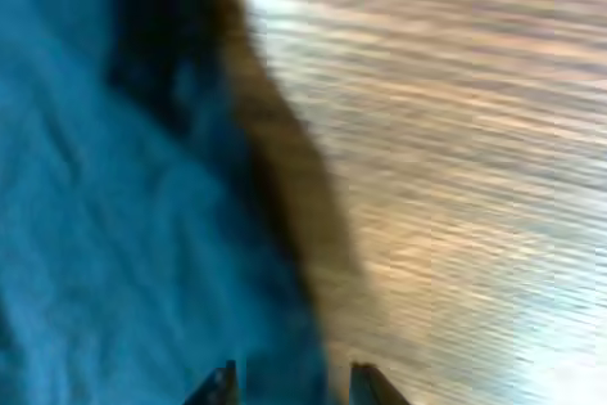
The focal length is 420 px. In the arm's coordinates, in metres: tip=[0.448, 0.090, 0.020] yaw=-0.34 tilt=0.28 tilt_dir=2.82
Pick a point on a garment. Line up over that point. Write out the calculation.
Garment: at (98, 279)
Going straight down, the gripper lands at: (330, 311)
Offset right in the picture ≈ -0.080 m
Offset up in the picture ≈ -0.003 m
Picture right, in the arm's axes = (cos(yaw), sin(yaw)) = (cos(-0.34), sin(-0.34)) = (0.943, -0.333)
Picture up, in the arm's axes = (-sin(yaw), cos(yaw)) = (0.333, 0.943)
Move = offset right · picture right + offset up · picture up = -0.080 · (0.943, -0.333) + (-0.003) · (0.333, 0.943) = (-0.076, 0.024) m
Target = tip + move = (0.448, 0.090) + (-0.076, 0.024) = (0.372, 0.114) m
Length of the move = √((-0.076)² + 0.024²) = 0.080 m
Lined up to begin with (within 0.02 m)? 0.080 ≥ 0.02, so no
